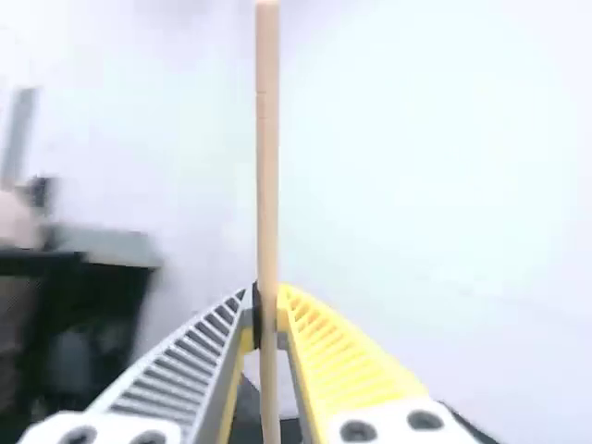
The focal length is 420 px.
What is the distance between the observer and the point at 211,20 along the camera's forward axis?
55.38 inches

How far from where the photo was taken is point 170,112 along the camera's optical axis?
1357 mm

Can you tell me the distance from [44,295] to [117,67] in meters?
0.915

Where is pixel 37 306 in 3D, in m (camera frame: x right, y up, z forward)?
(-0.351, -0.127, 0.597)

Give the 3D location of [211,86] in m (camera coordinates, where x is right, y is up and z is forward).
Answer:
(-0.249, 0.435, 1.406)

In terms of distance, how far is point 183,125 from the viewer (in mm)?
1374

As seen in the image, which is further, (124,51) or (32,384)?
(124,51)

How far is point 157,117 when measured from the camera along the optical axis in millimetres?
1341

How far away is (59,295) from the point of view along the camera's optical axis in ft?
1.964

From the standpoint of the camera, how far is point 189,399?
0.271 feet

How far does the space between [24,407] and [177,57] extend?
3.594 feet

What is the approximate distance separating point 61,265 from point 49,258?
0.017m

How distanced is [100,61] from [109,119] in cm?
17.4

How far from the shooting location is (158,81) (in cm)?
134.0

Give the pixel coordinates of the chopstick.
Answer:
(265, 138)

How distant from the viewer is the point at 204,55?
4.589 feet
